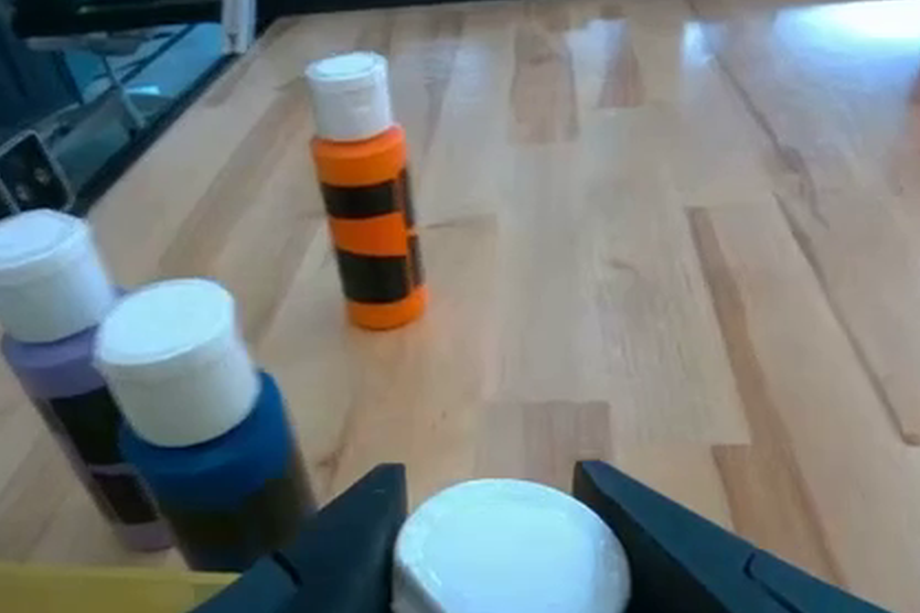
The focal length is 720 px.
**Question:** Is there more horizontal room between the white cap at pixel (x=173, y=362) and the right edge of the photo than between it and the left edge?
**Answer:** yes

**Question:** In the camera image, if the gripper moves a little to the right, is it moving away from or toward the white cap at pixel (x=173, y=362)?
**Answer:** away from

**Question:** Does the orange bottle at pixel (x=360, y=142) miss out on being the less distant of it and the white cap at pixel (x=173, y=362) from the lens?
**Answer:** yes

